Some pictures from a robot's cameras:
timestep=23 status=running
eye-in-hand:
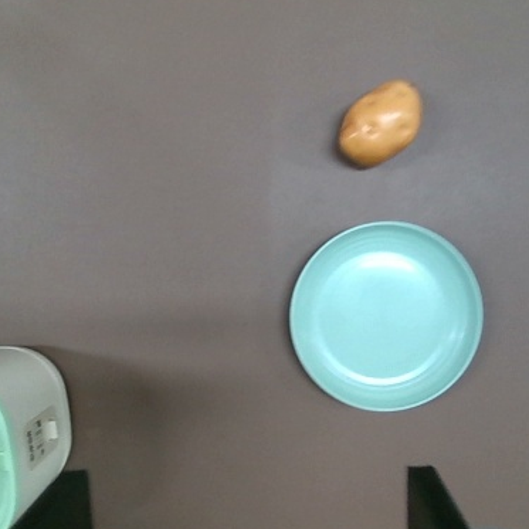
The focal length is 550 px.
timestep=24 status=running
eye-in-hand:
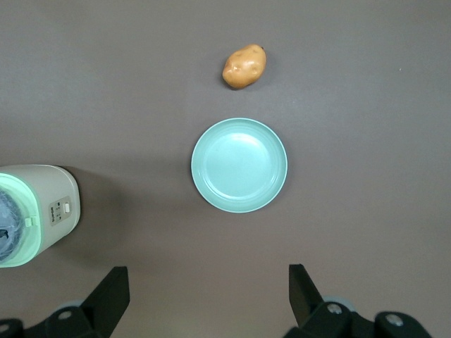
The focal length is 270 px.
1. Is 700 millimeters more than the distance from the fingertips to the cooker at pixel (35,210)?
yep
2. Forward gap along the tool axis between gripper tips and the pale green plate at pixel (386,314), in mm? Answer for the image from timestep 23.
426
